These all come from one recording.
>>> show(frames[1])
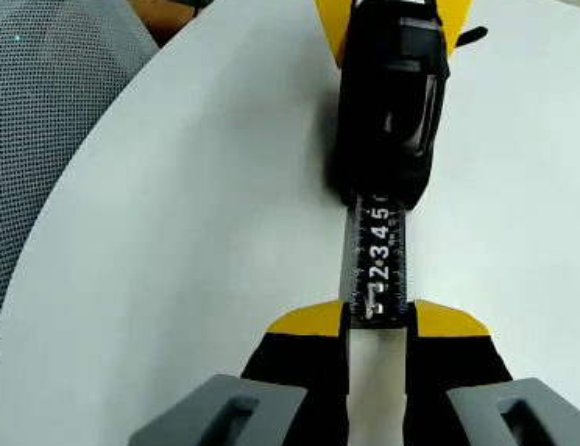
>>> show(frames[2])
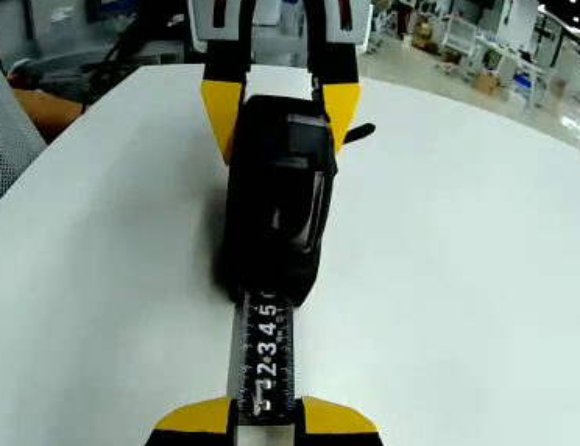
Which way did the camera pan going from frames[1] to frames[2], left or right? right
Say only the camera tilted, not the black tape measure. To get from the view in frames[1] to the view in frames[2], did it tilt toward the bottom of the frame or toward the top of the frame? toward the top of the frame
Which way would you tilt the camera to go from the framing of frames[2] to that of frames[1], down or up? down
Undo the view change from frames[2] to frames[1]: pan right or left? right
